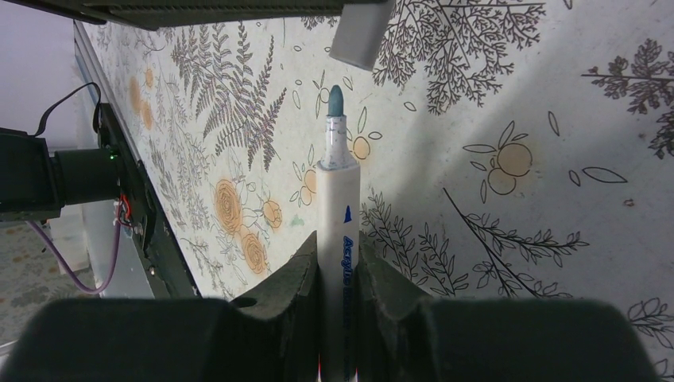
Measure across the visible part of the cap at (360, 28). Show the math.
Real size ≈ 1.2 cm
Edges: (339, 21), (382, 36)
Size in the image = √((382 - 339)² + (36 - 21)²) = 46 px
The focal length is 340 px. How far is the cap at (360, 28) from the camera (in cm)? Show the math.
Depth = focal length × real size / size in the image = 340 × 1.2 / 46 = 8.9 cm
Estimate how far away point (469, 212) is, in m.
0.114
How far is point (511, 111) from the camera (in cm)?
10.0
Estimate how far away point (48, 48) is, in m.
0.544
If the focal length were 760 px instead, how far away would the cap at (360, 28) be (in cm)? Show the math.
Depth = focal length × real size / size in the image = 760 × 1.2 / 46 = 19.8 cm
